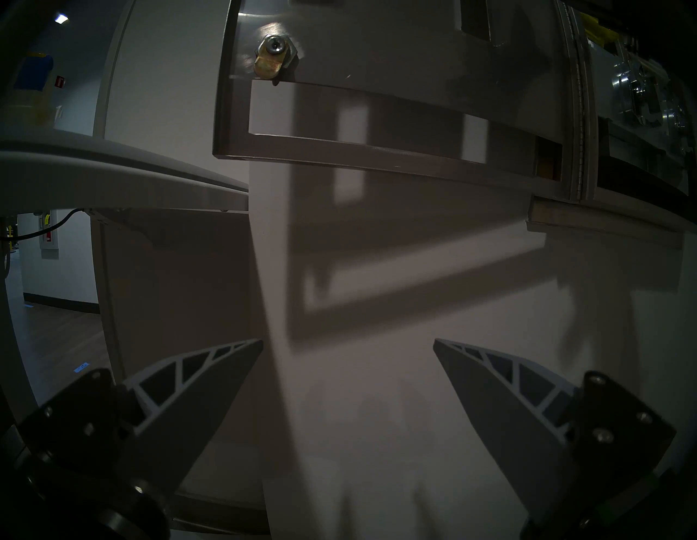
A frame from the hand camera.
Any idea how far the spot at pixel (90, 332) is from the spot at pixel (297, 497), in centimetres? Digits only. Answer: 198.9
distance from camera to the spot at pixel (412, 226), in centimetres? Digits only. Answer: 25.7
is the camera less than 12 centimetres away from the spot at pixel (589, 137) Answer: no
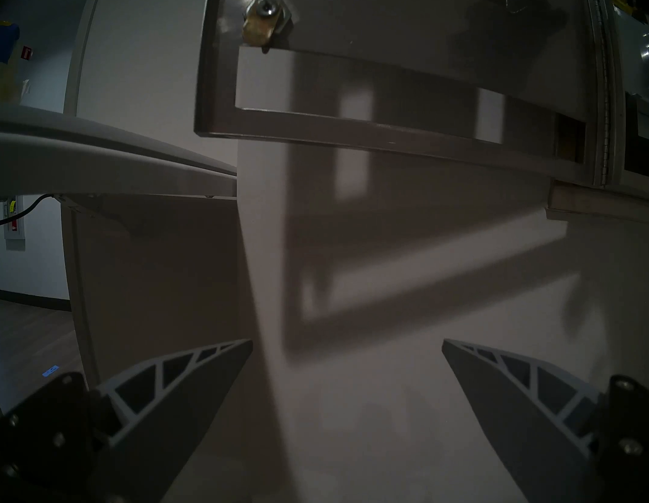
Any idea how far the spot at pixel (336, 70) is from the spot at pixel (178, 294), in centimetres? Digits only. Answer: 35.9
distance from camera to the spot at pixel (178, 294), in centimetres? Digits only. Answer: 42.2
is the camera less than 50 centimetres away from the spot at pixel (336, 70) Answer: yes
